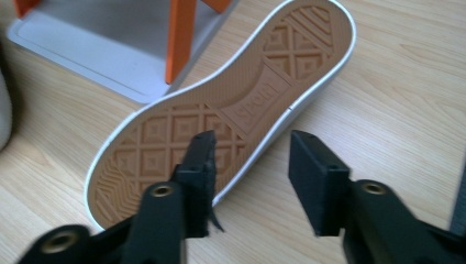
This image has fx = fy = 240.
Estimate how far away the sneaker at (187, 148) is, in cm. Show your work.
Actual span: about 24.7 cm
Edges: (93, 218), (354, 25)
Span in the image = sqrt((354 - 93)^2 + (218 - 25)^2) = 325 px
Distance = focal length * actual span / span in the image = 240 * 24.7 / 325 = 18.2 cm
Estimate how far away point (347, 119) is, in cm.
22.5
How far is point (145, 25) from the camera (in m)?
0.28
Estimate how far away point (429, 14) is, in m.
0.26
